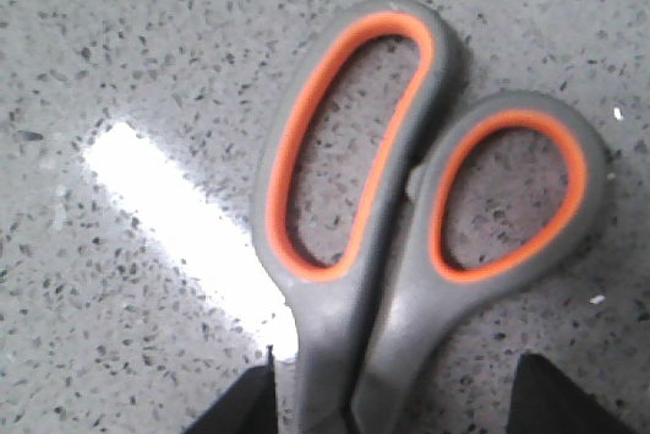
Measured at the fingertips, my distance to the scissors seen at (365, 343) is 0.03 m.
